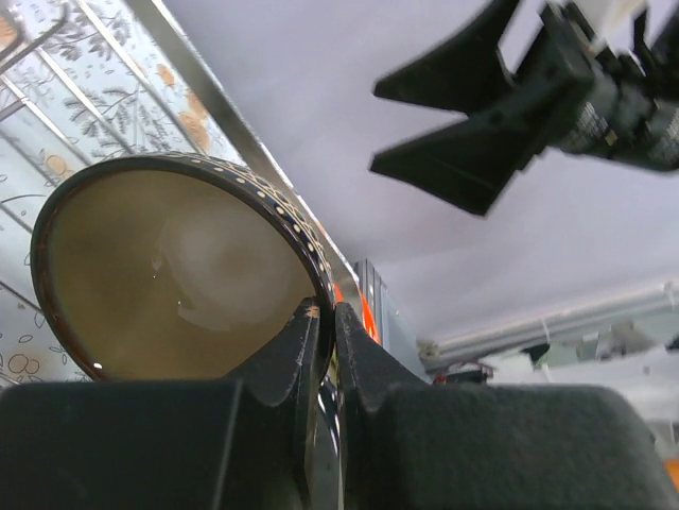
[request] Depth reading at pixel column 605, row 158?
[reply] 0.274m.
[request] Give the 3D distance separating pixel column 643, row 381 and pixel column 128, row 165.
[reply] 0.491m.
[request] What depth does the camera see pixel column 66, row 38 at?
[reply] 0.281m.
[request] Of pixel column 338, row 176 and pixel column 558, row 79, which has the smaller depth?
[reply] Pixel column 558, row 79.
[request] what is distance of pixel column 128, row 165 to the camera
[reply] 0.127m.
[request] quick q: pixel column 437, row 362 under 0.55m from the cam?
[reply] No.
[request] How far is pixel column 643, row 381 from where the picture was taken?
[reply] 0.408m.
[request] Please estimate how far pixel column 437, row 362 lies from pixel column 605, row 158.
[reply] 0.627m.
